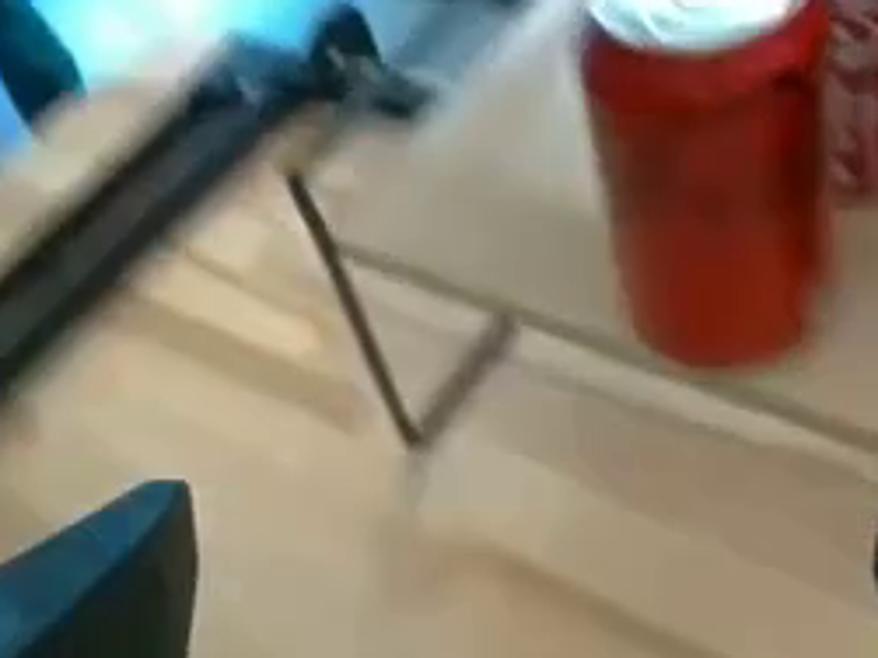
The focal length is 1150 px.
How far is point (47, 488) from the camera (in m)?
0.604
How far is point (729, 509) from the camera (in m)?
0.495
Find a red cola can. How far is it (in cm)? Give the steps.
Position in the image: (701, 5)
Edges: (597, 142), (817, 138)
Size in pixels = √((817 - 597)² + (142 - 138)²) = 220 px
Real size ≈ 5.6 cm
Distance = focal length × real size / size in pixels = 1150 × 5.6 / 220 = 29.3 cm
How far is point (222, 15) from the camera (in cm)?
252.6
